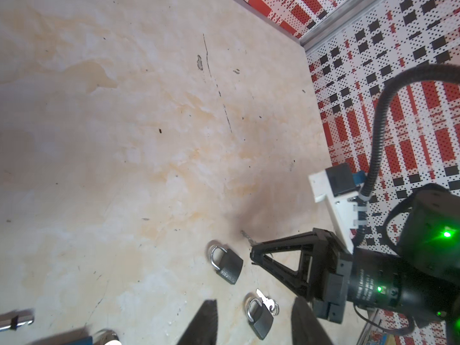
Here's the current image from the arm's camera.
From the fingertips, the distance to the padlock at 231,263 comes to 186 millimeters.
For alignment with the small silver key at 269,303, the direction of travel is right.
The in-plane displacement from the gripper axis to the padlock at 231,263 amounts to 26 millimeters left and 114 millimeters down.
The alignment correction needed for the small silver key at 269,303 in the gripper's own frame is 26 millimeters right and 198 millimeters down.
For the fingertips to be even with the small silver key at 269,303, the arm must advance 153 millimeters.
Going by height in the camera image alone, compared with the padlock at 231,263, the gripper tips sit lower.
